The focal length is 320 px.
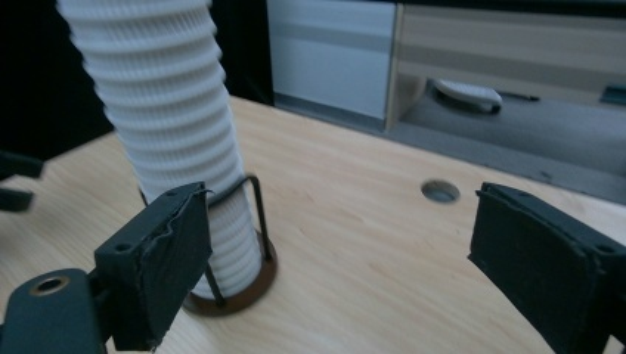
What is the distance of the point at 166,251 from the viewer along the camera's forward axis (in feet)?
0.230

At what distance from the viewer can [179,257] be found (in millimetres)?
76

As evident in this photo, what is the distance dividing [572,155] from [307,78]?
53.55 inches

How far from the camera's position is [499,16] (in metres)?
1.230

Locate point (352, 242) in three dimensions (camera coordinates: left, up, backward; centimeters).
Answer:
(-4.5, -7.4, -36.0)

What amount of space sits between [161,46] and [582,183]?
168.9 cm

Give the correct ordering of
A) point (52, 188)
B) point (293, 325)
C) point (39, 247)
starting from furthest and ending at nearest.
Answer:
point (52, 188), point (39, 247), point (293, 325)

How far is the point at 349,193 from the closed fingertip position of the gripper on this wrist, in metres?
0.317

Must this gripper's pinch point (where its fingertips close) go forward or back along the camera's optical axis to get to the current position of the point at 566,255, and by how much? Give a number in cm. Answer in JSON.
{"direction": "back", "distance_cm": 5.0}

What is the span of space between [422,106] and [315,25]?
825 mm

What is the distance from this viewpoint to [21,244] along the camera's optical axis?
377 millimetres

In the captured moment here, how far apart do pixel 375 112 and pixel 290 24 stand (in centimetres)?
64.5

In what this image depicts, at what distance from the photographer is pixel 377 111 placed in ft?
5.543

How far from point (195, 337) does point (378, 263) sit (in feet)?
0.616

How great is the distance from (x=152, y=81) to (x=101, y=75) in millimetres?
29

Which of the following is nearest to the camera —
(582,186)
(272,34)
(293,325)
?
(293,325)

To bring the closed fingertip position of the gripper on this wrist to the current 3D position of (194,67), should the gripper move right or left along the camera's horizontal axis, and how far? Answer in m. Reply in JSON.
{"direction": "left", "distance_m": 0.078}

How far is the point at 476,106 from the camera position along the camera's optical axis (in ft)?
6.362

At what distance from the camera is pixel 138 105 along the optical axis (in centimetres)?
18.3

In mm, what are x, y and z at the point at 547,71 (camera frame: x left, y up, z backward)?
(-906, 407, -1229)

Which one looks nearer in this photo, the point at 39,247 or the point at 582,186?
the point at 39,247

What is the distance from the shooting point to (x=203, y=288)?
0.936 ft

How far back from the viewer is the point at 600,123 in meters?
1.731

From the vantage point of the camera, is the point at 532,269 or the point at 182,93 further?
the point at 182,93

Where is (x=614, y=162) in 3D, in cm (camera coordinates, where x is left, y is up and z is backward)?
(-137.0, 6.2, -144.3)

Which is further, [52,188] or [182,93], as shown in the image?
[52,188]

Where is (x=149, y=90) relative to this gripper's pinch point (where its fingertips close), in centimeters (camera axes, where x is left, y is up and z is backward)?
(10.1, 5.5, -6.9)
